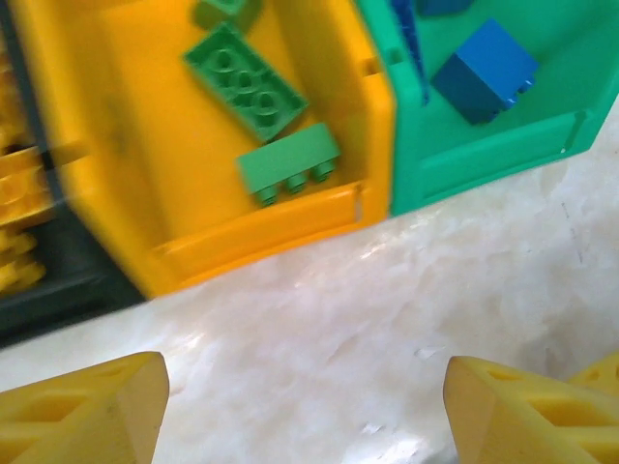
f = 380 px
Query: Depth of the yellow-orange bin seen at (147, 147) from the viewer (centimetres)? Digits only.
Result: 21.0
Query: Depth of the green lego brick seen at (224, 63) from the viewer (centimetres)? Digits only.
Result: 20.3
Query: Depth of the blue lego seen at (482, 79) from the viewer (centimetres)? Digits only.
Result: 20.0
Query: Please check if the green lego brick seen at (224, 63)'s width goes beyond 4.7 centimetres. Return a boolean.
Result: False
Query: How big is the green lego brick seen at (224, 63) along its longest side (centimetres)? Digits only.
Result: 6.3
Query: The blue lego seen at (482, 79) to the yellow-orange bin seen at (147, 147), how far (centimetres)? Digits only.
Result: 18.5
